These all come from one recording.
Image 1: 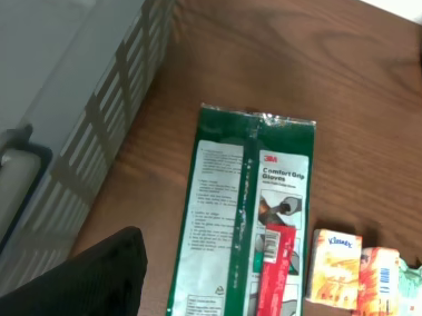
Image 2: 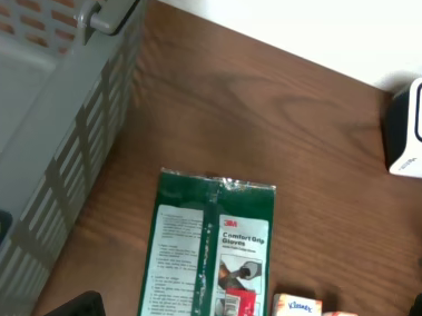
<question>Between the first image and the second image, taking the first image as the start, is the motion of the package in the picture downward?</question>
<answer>yes</answer>
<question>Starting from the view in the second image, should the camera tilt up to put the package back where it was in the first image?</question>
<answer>no</answer>
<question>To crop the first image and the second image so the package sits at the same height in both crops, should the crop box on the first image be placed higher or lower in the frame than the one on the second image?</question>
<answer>higher</answer>
